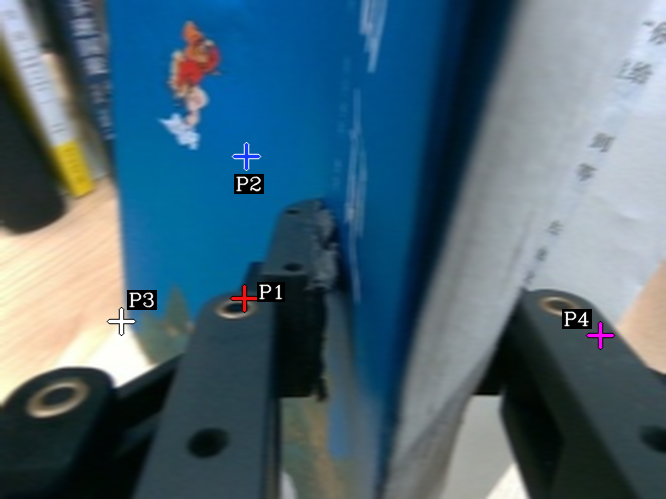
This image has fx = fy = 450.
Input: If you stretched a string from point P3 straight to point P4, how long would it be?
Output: Close to 8.8in.
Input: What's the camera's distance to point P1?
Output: Maybe 3.1in.
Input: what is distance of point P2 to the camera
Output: 5.7in.
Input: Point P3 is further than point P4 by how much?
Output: Just about 6.5in.
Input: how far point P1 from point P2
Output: Straight line: 3.1in.
